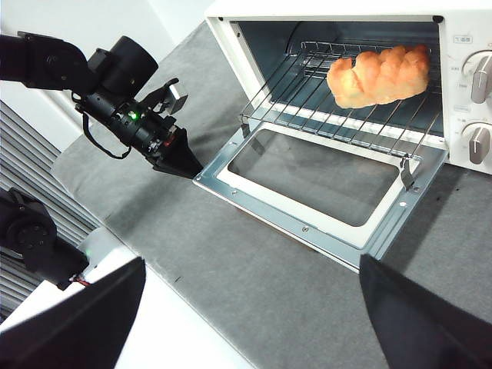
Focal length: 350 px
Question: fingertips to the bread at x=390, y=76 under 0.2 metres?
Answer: no

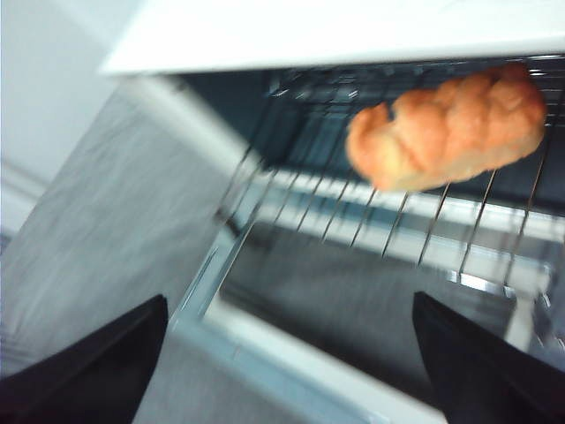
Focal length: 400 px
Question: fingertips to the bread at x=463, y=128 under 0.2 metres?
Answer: yes

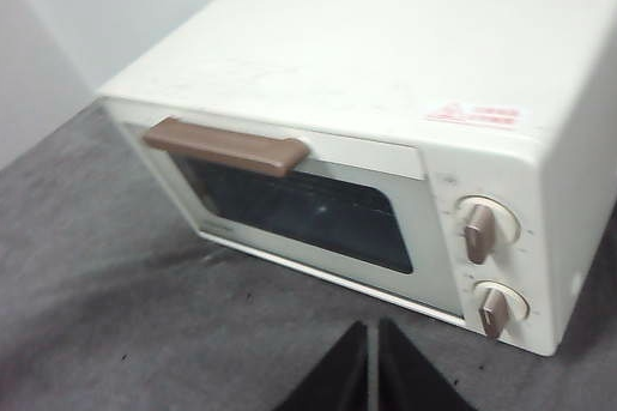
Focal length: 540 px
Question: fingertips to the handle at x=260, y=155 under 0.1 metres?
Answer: no

